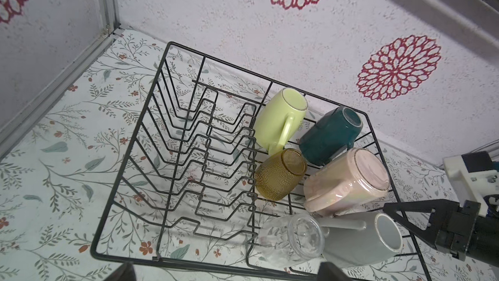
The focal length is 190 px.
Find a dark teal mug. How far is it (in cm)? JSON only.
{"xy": [333, 134], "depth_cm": 38.2}
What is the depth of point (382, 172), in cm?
32.3
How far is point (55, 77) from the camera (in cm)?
41.5
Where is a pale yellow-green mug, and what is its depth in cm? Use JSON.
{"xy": [281, 116], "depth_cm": 35.9}
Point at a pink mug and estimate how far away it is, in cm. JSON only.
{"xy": [350, 181], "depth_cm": 30.0}
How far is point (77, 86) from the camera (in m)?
0.38
